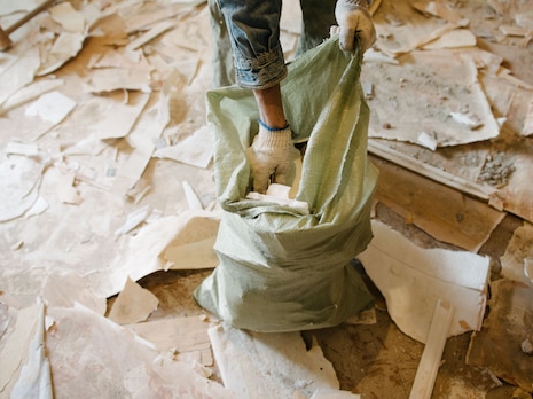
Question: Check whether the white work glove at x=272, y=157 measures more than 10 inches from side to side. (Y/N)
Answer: N

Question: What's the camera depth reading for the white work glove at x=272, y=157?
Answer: Its depth is about 46 inches.

